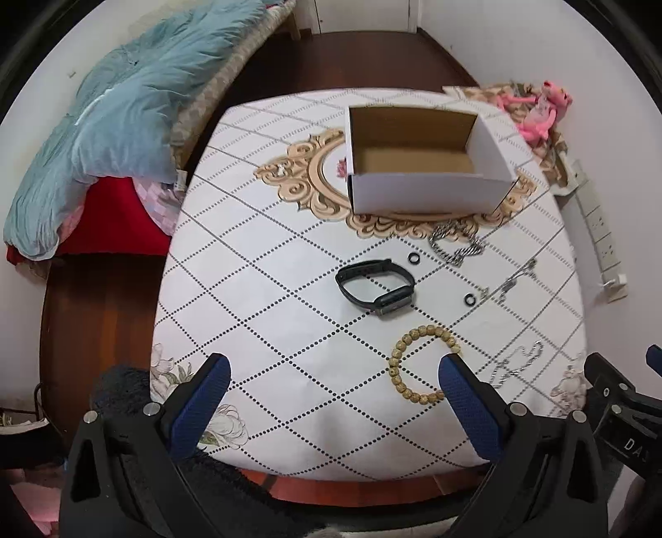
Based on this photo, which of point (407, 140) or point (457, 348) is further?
point (407, 140)

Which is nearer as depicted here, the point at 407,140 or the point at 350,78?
the point at 407,140

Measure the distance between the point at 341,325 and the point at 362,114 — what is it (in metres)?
0.25

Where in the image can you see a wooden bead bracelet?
(422, 364)

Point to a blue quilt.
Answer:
[104, 137]

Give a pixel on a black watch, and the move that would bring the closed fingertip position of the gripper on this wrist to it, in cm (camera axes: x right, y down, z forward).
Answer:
(375,286), offset (4.3, -3.0, 12.4)

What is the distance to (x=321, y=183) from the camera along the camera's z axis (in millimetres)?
301

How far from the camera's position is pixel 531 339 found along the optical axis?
0.704 feet

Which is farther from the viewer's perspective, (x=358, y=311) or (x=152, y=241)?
(x=152, y=241)

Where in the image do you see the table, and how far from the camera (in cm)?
(269, 290), 26.4 cm

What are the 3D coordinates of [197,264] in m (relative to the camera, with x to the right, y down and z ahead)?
(-0.169, -0.020, 0.284)

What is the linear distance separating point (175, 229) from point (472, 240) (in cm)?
38.8

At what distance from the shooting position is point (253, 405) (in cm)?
22.8

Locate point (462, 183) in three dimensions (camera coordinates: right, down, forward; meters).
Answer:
(0.129, -0.097, 0.217)

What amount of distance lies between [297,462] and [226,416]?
8.9 centimetres

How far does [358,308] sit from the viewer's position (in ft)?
0.82

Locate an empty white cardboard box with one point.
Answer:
(426, 193)

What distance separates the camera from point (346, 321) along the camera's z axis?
246 millimetres

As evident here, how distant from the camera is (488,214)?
265 millimetres

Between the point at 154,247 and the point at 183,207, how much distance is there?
352 mm

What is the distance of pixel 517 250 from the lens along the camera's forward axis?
24.7 cm

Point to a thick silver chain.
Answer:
[455,244]

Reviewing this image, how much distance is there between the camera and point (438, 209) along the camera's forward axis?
26.5 centimetres
